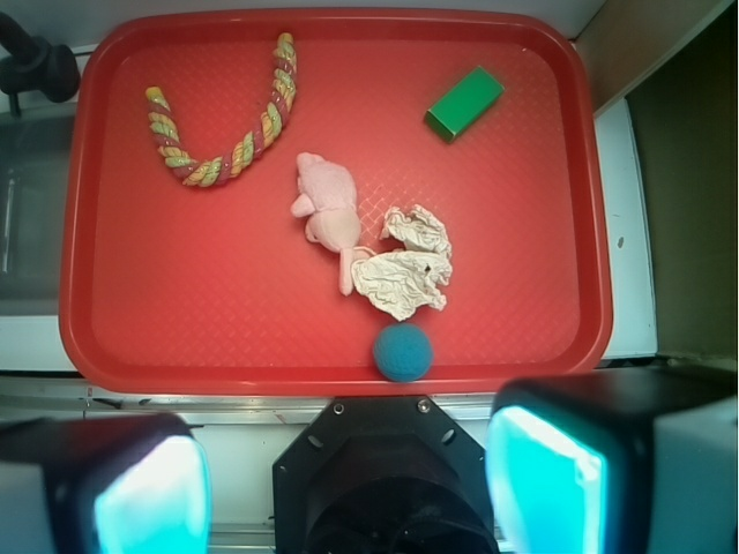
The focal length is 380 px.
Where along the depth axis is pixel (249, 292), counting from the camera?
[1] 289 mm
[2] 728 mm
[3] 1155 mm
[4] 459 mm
[1]

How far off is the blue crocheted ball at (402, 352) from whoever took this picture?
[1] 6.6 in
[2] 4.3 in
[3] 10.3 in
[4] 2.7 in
[3]

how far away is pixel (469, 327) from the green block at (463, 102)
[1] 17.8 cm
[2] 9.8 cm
[1]

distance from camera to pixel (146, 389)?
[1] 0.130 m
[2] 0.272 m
[2]

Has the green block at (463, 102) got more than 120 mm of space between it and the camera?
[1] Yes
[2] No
[1]

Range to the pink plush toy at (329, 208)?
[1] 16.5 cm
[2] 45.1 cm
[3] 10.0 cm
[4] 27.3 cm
[4]

